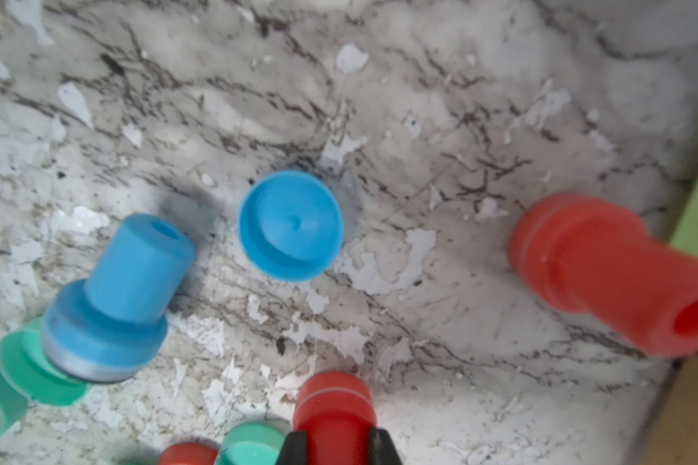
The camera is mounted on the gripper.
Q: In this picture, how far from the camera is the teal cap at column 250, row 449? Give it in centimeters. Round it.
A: 12
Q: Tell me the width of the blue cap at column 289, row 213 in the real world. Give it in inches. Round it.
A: 1
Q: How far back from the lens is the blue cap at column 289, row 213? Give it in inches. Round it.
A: 3
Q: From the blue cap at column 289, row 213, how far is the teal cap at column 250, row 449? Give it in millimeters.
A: 82
